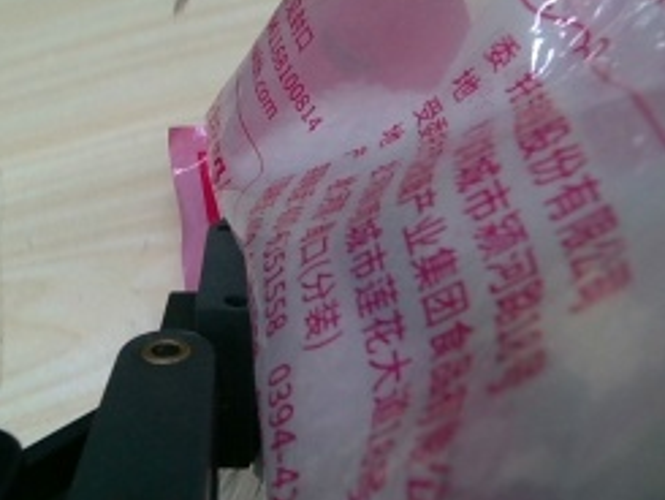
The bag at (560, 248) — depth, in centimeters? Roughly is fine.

6 cm

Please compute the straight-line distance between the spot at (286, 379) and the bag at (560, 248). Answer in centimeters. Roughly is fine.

4 cm

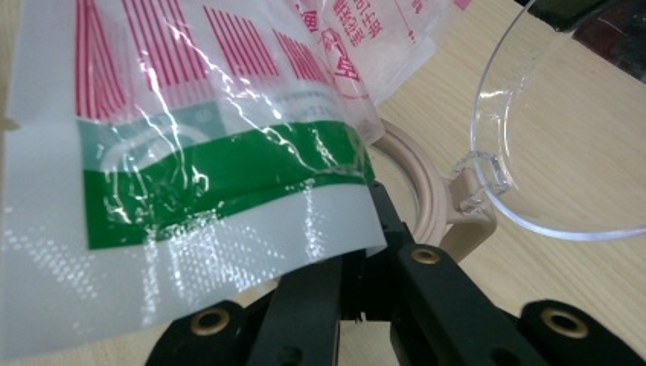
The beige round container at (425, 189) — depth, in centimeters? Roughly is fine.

13 cm

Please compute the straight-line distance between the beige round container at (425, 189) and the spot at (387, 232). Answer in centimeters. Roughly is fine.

5 cm

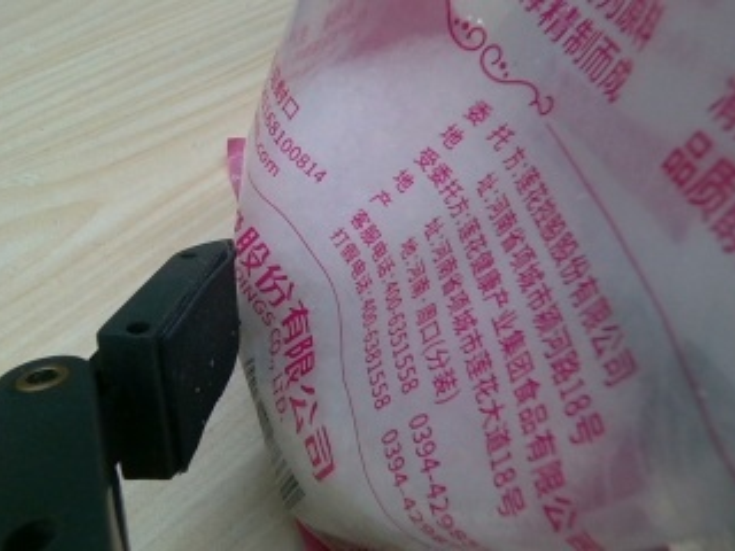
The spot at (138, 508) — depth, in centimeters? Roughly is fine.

11 cm

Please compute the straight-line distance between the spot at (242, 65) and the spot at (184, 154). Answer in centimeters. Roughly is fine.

6 cm

